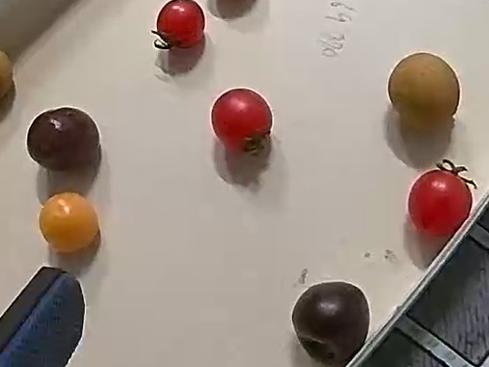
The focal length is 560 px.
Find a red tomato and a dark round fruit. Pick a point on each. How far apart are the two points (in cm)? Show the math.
Red tomato: pixel (241, 118), depth ≈ 19.4 cm
Dark round fruit: pixel (64, 138), depth ≈ 19.2 cm
Difference across the image ≈ 6.7 cm
Depth difference = 19.4 - 19.2 = 0.2 cm
Total distance = sqrt(difference across the image^2 + depth difference^2) = sqrt(6.7^2 + 0.2^2) = 6.7 cm
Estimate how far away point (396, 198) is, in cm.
19.9
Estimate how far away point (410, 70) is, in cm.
19.4
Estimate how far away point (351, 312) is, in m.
0.165
